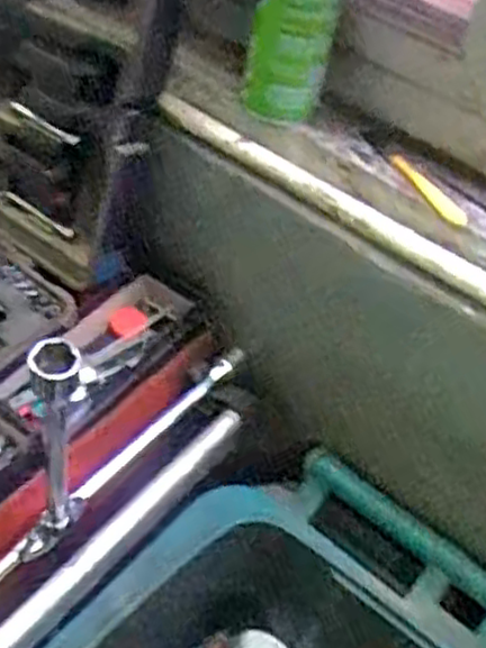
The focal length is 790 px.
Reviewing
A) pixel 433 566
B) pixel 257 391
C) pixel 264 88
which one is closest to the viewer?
pixel 264 88

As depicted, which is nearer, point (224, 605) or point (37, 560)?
point (37, 560)

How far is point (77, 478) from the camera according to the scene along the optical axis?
688 mm

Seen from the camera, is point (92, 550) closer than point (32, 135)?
Yes

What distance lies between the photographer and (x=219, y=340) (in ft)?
2.596

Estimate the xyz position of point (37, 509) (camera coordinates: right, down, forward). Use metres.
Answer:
(-0.165, 0.148, 0.646)

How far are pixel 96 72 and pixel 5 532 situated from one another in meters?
0.423

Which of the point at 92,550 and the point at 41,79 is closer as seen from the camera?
the point at 92,550

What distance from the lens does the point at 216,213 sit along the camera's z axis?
2.407 feet

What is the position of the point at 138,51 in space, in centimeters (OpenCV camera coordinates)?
(-9.9, -25.9, 73.5)

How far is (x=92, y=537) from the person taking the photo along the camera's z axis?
2.177 ft

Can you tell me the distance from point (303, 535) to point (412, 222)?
0.992 feet

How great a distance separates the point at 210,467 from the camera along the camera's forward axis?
2.443 feet

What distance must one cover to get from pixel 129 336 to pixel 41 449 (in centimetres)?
16.3

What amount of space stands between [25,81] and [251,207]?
249 mm

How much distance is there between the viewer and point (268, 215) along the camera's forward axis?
725 millimetres

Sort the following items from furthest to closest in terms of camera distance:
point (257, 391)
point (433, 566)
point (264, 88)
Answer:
point (257, 391), point (433, 566), point (264, 88)

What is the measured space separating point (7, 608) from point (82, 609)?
59mm

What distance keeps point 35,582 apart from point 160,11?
0.497 meters

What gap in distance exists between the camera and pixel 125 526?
684mm

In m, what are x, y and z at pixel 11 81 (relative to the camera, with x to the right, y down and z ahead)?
(-0.222, -0.234, 0.747)

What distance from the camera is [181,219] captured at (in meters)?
0.747

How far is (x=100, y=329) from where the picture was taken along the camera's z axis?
76.2 centimetres
